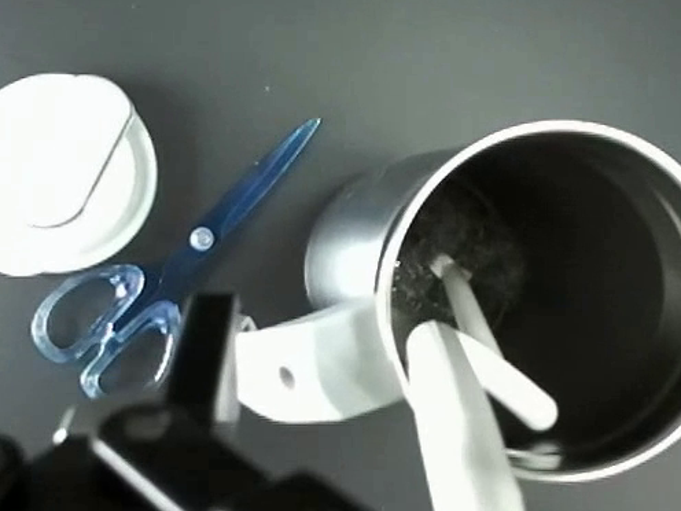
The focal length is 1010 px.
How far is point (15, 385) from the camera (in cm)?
45.6
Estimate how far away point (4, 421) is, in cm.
45.6
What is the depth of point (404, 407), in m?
0.47
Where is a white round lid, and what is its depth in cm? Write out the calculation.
Pixel: (52, 160)
Endpoints: (27, 77), (81, 268)
Span in pixels = √((81 - 27)² + (268 - 77)²) = 198 px
Real span ≈ 8.8 cm
Depth = focal length × real span / span in pixels = 1010 × 8.8 / 198 = 44.9 cm
